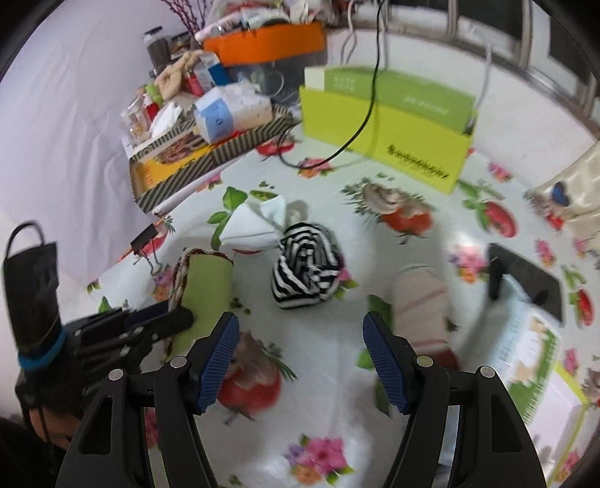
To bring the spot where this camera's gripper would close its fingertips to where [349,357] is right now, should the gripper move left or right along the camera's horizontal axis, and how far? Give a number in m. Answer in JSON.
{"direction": "right", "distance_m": 0.042}

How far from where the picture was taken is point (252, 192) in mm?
305

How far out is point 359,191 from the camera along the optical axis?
0.931 ft

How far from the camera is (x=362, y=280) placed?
8.64 inches

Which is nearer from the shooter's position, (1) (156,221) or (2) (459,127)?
(2) (459,127)

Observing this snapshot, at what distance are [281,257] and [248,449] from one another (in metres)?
0.18

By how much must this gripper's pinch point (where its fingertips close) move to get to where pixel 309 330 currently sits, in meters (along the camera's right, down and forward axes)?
(0.008, 0.031, 0.070)

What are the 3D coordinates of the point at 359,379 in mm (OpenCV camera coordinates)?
(51, 105, 171)

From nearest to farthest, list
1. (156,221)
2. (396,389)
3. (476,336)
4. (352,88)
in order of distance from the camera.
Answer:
(396,389)
(476,336)
(352,88)
(156,221)

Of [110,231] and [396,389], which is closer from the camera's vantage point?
[396,389]

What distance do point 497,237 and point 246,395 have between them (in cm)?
34.7

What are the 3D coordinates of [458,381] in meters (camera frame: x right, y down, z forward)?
(0.061, 0.048, 0.063)

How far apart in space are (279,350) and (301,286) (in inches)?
2.39

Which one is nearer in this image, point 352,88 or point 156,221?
point 352,88

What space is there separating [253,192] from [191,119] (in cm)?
35.9

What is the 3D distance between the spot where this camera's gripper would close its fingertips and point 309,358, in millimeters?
78

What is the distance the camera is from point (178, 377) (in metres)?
0.07

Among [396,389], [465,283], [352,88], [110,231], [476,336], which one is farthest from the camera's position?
[110,231]

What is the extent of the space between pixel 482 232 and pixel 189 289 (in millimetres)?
338

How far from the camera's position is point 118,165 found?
0.72 metres

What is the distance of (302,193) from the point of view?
0.29 m

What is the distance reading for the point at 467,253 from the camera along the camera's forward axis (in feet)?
0.71

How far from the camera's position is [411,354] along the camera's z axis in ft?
0.26

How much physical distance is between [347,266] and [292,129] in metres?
0.30

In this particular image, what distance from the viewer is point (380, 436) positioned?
140 millimetres

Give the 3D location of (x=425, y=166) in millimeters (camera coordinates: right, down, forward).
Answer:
(171, -120, 264)

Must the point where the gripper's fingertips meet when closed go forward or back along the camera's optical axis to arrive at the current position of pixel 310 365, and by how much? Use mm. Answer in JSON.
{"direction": "forward", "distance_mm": 53}
